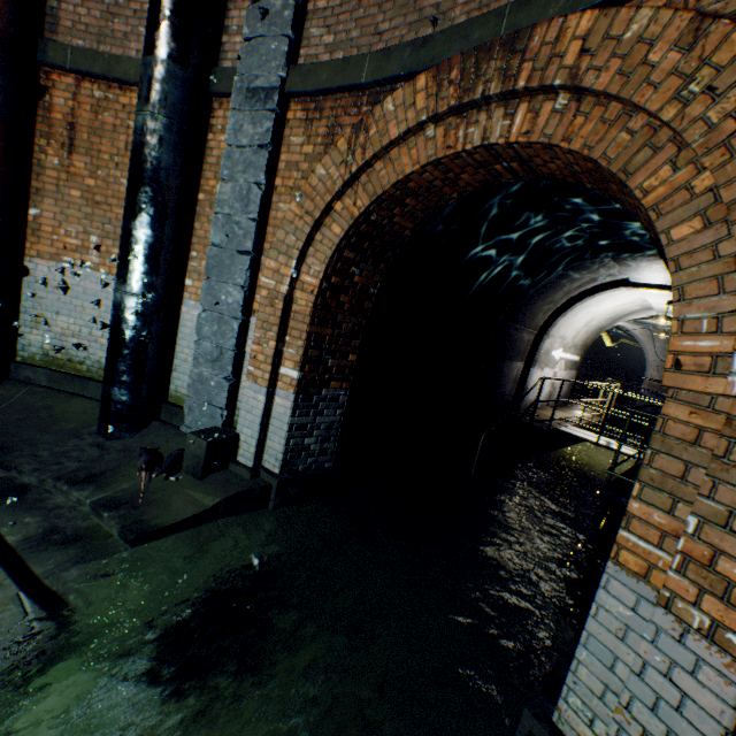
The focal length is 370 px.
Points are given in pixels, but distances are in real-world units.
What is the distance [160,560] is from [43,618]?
830 mm

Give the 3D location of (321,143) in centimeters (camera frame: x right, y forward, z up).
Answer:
(-51, 401, 245)

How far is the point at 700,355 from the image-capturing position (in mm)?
1800

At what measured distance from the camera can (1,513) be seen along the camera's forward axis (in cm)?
336

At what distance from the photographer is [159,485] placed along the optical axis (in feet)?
13.3

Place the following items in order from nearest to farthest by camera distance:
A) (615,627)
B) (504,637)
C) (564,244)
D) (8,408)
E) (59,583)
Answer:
1. (615,627)
2. (59,583)
3. (504,637)
4. (8,408)
5. (564,244)

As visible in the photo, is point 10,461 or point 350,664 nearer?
point 350,664

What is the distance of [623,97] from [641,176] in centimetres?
46

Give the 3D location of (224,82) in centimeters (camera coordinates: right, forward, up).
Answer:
(-171, 439, 341)

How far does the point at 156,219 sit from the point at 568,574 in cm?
676

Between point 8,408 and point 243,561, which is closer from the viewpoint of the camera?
point 243,561

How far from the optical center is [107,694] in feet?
7.70

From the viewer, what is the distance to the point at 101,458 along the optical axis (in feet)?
14.2

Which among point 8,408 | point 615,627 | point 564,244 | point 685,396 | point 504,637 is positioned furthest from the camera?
point 564,244

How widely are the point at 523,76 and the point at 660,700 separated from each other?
145 inches

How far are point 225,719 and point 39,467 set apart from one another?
3308mm

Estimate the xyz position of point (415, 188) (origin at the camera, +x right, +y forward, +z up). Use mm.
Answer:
(473, 3648, 1784)

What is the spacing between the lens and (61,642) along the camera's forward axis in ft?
8.09

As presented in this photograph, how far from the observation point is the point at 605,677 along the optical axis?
2014 millimetres

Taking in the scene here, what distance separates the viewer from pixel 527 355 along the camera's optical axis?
10094mm

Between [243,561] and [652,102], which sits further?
[243,561]

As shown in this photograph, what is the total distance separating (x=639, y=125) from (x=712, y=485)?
198 centimetres

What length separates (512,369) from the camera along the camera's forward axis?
977 centimetres
